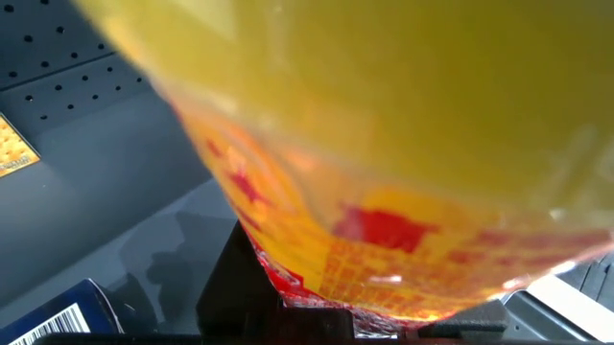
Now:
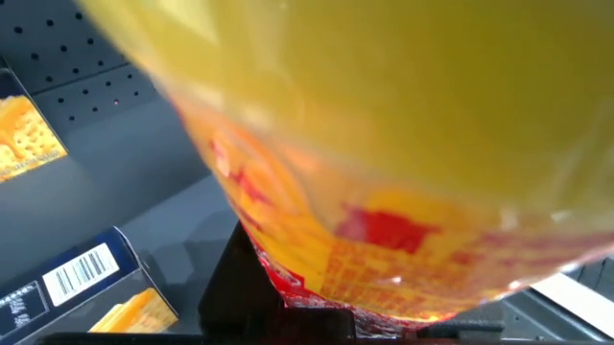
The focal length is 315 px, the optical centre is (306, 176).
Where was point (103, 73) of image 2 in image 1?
[78, 66]
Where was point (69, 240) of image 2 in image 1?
[43, 263]
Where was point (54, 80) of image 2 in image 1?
[19, 75]
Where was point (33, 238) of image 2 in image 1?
[0, 262]
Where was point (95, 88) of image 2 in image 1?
[69, 83]
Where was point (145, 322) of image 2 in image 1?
out of view
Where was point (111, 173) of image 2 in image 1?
[91, 183]
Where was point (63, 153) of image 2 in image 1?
[35, 159]
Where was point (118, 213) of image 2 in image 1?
[99, 230]
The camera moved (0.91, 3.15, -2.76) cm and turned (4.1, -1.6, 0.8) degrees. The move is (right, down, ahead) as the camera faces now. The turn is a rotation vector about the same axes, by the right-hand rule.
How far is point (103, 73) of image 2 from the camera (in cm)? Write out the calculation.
In image 1: (78, 66)
Lens distortion: small
Corrected for the turn = (78, 66) rotated by (-4.1, 1.6, -0.8) degrees = (94, 96)
Shift in y = 96 - 73 = 23 px
Pixels from centre = 96 - 176 = -80 px
Depth = (focal length * move down - pixels from centre * move ahead) / shift = (315 * 3.15 - (-80) * (-2.76)) / 23 = (992.25 - 220.8) / 23 = 771.45 / 23 = 33.5 cm
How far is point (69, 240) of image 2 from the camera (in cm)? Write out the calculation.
In image 1: (43, 263)
Lens distortion: small
Corrected for the turn = (43, 263) rotated by (-4.1, 1.6, -0.8) degrees = (53, 289)
Shift in y = 289 - 240 = 49 px
Pixels from centre = 289 - 176 = 113 px
Depth = (focal length * move down - pixels from centre * move ahead) / shift = (315 * 3.15 - 113 * (-2.76)) / 49 = (992.25 - (-311.88)) / 49 = 1304.13 / 49 = 26.6 cm
